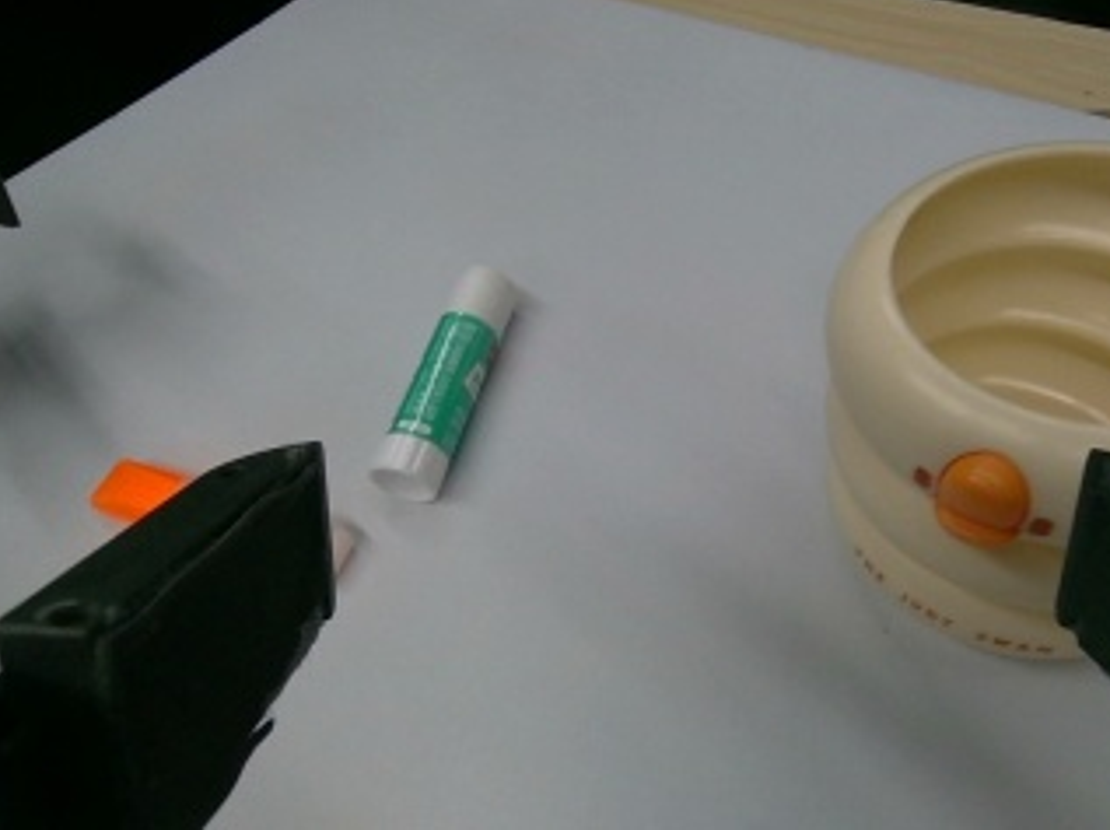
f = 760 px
The actual length of the glue stick seen at [446, 379] is close to 0.098 m.
In camera coordinates, the pot seen at [1083, 372] has a depth of 0.200 m.
From the image, the width of the glue stick seen at [446, 379] is estimated at 0.024 m.
In camera coordinates, the glue stick seen at [446, 379] has a depth of 0.280 m.
